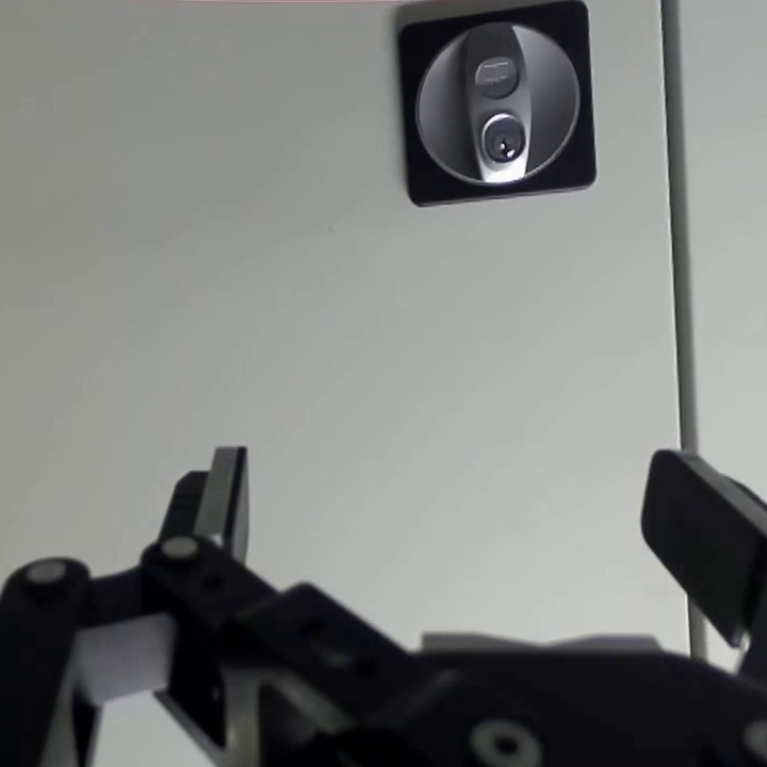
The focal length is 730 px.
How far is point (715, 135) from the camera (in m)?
0.334
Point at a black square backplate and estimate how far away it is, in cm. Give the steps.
Position in the image: (553, 177)
Edges: (402, 112), (592, 92)
Span in the image = √((592 − 402)² + (112 − 92)²) = 191 px
Physical span ≈ 8.7 cm
Depth = focal length × physical span ÷ span in the image = 730 × 8.7 ÷ 191 = 33.3 cm
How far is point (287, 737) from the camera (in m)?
0.089
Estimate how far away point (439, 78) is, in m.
0.344
